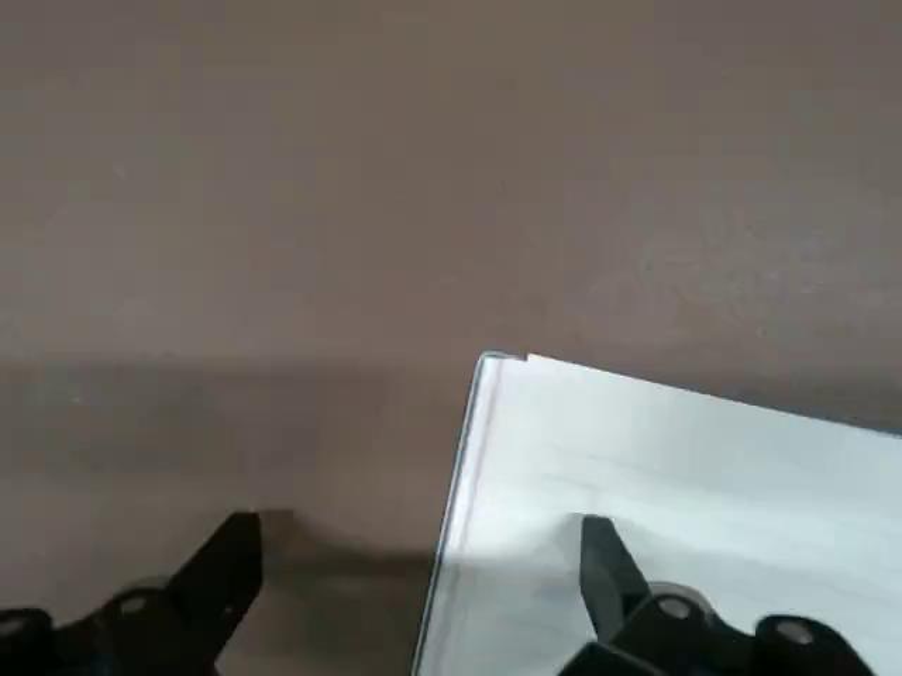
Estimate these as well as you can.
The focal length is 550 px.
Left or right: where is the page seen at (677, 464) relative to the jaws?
The lateral correction needed for the page seen at (677, 464) is to the right.

